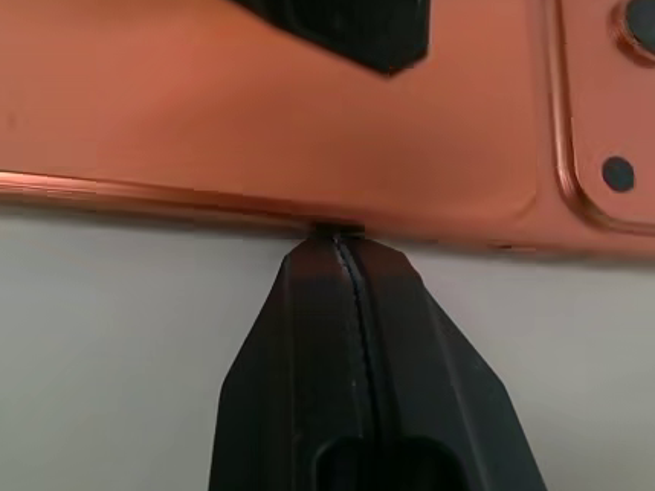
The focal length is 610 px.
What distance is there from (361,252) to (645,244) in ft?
0.19

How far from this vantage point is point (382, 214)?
94 mm

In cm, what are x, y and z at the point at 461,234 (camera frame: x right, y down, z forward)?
(2.2, -0.2, 10.0)

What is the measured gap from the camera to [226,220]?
0.09m

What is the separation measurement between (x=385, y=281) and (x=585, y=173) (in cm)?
5.2

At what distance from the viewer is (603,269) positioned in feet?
0.38

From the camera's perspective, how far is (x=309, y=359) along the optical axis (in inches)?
2.49

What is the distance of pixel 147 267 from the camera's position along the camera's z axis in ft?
0.32

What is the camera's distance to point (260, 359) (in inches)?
2.64

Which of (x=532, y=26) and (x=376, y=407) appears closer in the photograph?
(x=376, y=407)

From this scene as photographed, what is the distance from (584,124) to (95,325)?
0.09 metres

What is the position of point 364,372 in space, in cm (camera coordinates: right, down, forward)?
(0.4, 1.3, 6.3)

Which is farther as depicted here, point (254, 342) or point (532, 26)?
point (532, 26)

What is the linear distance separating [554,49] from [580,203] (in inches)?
1.20

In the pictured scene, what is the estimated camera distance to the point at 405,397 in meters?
0.06

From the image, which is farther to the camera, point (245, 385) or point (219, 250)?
point (219, 250)

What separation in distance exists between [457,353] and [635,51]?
3.17 inches

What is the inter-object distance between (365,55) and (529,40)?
0.06 m

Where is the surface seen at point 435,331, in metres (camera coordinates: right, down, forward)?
(0.012, 0.010, 0.069)

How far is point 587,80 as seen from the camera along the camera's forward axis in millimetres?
112

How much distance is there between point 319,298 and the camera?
7.2 cm
